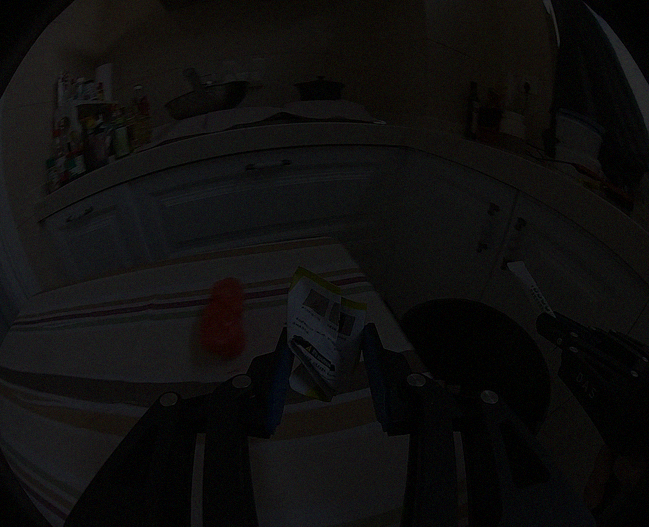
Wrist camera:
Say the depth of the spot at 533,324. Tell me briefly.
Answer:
About 371 mm.
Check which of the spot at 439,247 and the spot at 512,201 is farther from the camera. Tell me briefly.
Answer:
It's the spot at 439,247.
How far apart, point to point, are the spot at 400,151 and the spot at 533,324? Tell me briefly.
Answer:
Approximately 588 mm.
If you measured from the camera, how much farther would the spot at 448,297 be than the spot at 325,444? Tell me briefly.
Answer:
Something like 489 mm.
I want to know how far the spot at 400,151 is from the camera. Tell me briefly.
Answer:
About 663 mm from the camera.
